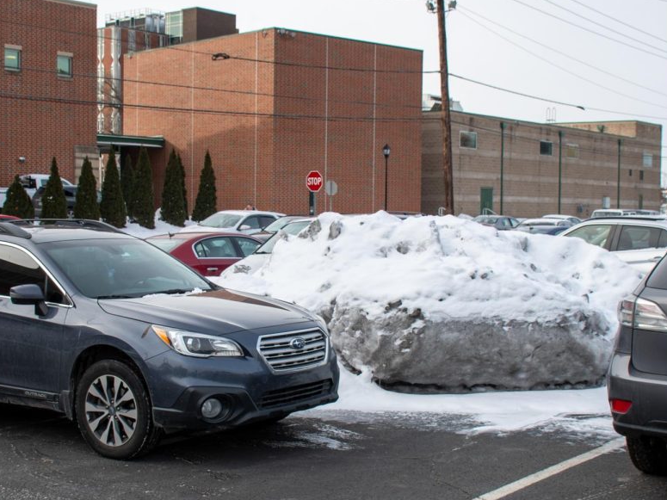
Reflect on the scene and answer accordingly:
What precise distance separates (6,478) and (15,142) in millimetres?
41895

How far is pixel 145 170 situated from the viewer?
147 ft

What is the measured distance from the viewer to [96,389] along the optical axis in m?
6.80

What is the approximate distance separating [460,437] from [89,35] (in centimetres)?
4442

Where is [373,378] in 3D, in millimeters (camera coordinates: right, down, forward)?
(396, 1288, 9567)

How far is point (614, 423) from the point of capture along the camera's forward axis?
598cm

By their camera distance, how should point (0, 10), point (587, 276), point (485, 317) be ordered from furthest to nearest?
point (0, 10), point (587, 276), point (485, 317)

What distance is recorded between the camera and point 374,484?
631 cm

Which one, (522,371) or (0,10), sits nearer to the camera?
(522,371)

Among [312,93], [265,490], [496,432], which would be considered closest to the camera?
[265,490]

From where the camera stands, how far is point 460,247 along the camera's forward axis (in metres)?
10.6

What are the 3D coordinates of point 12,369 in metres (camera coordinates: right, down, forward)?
(-2.48, 0.92, 7.22)

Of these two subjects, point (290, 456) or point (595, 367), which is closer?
point (290, 456)

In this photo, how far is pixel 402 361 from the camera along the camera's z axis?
932 centimetres

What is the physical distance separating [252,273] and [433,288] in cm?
319

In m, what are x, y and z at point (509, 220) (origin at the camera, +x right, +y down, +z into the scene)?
(7.47, -1.24, 40.70)

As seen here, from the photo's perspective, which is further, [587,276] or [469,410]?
[587,276]

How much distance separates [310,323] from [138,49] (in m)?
72.5

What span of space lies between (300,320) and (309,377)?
1.52ft

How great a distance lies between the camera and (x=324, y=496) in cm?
600

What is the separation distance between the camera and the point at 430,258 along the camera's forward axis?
33.8ft

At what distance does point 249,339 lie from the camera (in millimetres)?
6750

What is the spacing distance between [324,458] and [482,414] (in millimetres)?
2209
